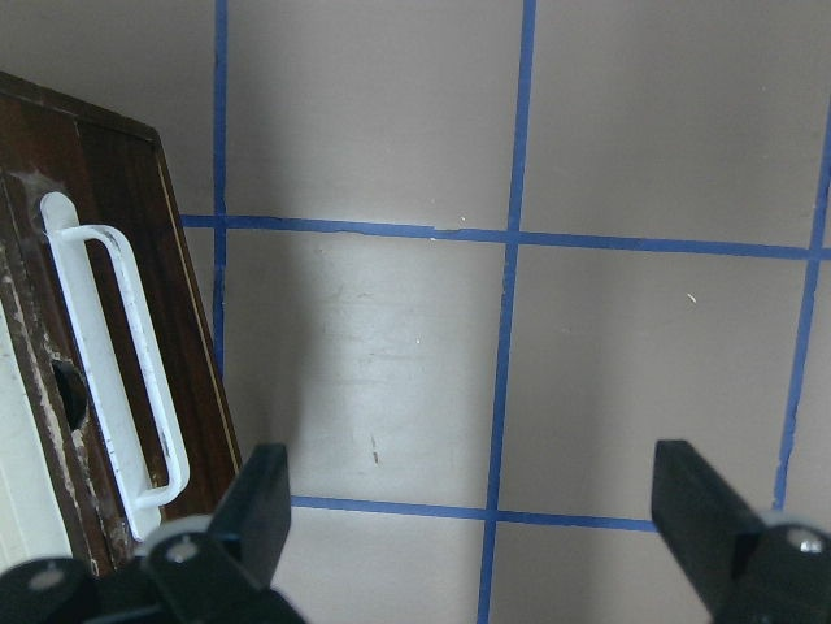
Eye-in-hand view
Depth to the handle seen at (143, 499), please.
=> 353 mm
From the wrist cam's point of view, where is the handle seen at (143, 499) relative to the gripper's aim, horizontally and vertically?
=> Left by 179 mm; down by 110 mm
